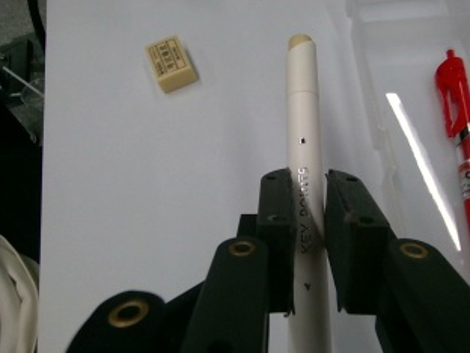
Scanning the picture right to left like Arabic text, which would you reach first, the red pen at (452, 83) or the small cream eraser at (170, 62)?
the red pen
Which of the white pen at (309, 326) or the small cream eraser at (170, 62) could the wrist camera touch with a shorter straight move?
the white pen
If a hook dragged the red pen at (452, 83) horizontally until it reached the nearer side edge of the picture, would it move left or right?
right
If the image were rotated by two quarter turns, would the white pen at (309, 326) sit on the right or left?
left
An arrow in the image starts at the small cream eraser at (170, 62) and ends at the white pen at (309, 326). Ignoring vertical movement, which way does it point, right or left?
right
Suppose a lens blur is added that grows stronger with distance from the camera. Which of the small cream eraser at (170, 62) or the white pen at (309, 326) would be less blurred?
the white pen
